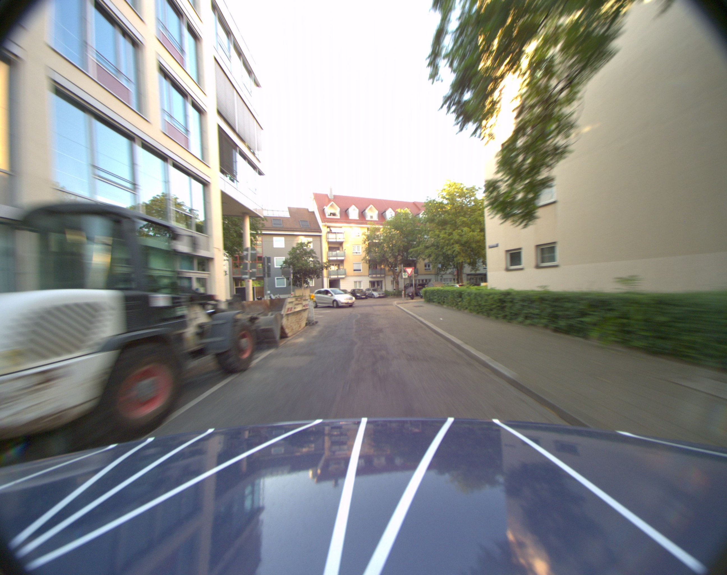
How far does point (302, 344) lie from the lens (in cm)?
779

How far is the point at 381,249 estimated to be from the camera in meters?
34.3

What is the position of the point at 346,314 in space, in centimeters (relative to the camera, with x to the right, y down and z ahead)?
(-114, 147, 1583)

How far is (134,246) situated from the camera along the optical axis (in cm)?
318

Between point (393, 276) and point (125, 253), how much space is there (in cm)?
4175

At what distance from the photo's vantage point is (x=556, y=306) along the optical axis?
6.51 meters

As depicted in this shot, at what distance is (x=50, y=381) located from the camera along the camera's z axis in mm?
2163

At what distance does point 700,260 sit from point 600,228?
277cm

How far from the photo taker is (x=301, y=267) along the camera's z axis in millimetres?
30040

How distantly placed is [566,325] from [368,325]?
278 inches

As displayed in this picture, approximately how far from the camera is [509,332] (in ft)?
26.6

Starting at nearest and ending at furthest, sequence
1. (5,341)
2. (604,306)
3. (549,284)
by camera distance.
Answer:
(5,341), (604,306), (549,284)

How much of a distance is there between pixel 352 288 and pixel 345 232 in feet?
29.6

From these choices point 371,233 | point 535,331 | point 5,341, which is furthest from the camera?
point 371,233

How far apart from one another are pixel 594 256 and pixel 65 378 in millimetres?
13828

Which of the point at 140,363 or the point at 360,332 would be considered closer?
the point at 140,363

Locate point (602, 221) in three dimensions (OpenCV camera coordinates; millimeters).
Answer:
(8833, -2559, 9479)

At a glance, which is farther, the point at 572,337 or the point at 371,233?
the point at 371,233

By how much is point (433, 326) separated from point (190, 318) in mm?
8152

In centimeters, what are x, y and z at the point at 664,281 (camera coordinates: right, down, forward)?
(948, -29, 809)

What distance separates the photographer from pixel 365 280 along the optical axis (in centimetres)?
4215

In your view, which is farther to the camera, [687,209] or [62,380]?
[687,209]

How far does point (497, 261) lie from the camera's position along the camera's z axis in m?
13.9
